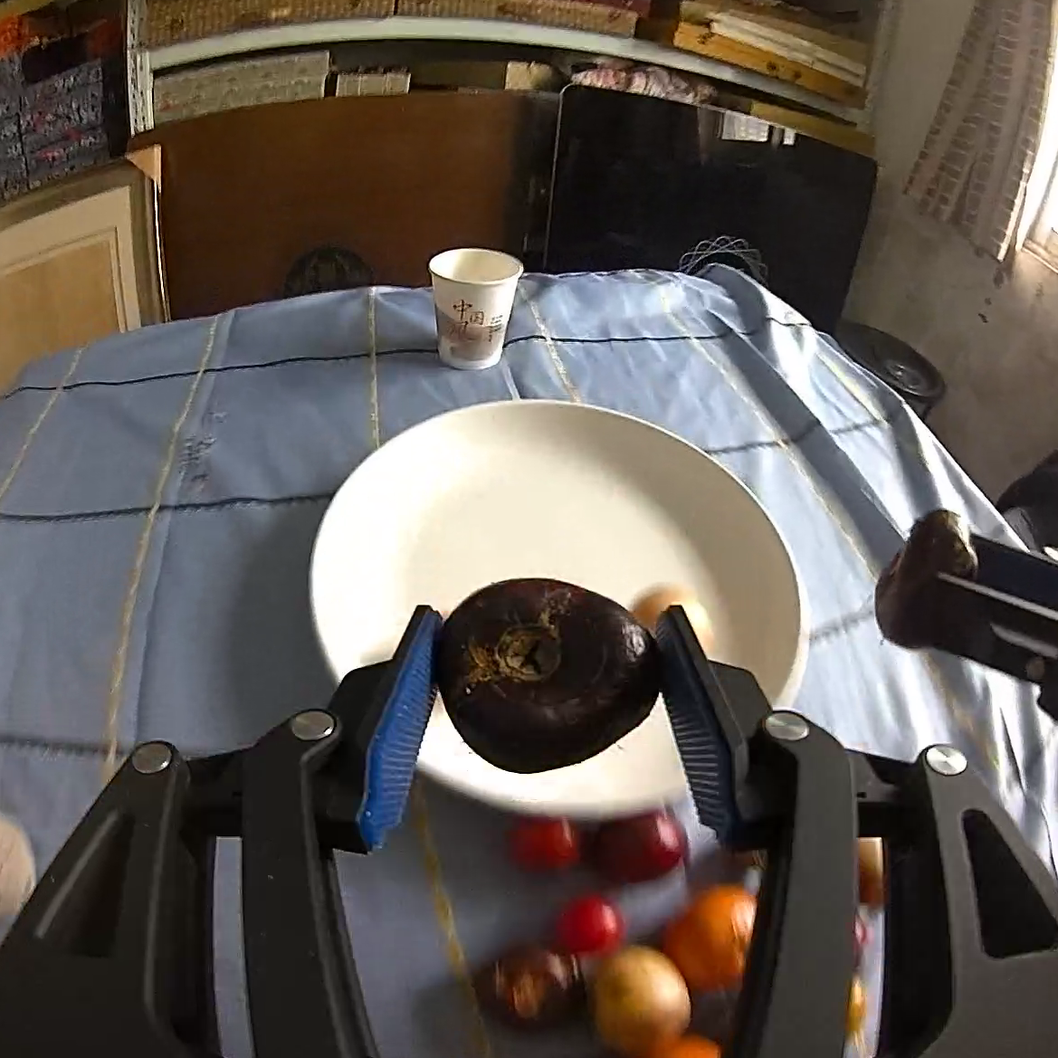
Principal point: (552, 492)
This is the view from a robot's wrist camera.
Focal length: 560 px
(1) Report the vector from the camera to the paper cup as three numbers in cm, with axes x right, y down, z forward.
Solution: (-6.3, -12.3, 42.0)
